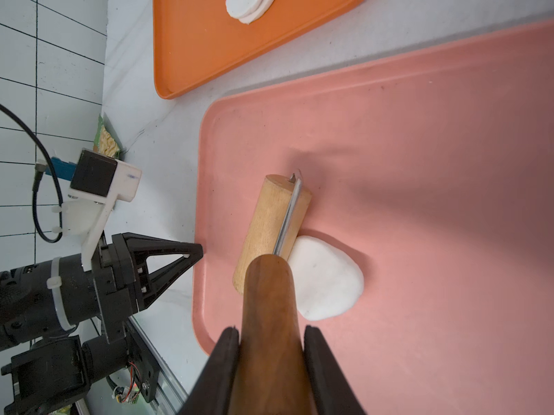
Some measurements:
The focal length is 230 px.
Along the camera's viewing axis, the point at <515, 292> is 12.7 cm out.
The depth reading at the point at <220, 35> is 26.6 cm.
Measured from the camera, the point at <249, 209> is 23.9 cm away.
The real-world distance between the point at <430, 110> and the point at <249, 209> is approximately 16.6 cm.
